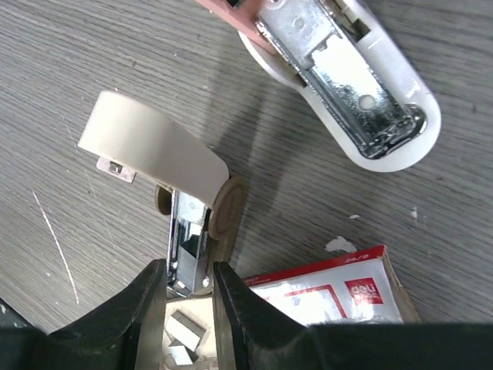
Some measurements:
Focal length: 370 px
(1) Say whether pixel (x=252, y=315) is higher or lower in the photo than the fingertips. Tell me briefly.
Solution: Pixel (x=252, y=315) is lower in the photo.
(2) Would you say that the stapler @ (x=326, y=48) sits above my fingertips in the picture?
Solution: Yes.
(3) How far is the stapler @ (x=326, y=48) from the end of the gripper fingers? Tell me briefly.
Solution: My estimate: 9.1 cm.
